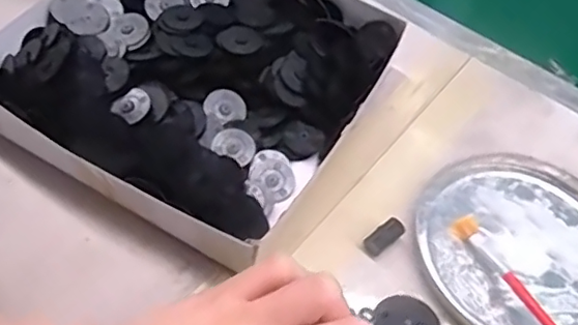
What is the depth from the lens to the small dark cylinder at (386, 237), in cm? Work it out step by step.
Edges: (364, 252), (401, 222)
True size across the view: about 2.7 cm
Size in the image = sqrt((401 - 364)^2 + (252 - 222)^2) = 48 px
Focal length: about 590 px
Depth = focal length * true size / size in the image = 590 * 2.7 / 48 = 33.2 cm
